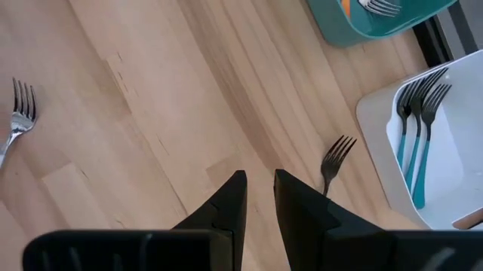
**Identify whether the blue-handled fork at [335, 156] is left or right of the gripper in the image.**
right

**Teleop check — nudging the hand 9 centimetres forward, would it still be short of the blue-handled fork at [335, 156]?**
yes

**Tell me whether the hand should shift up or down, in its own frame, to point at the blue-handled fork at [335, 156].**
down

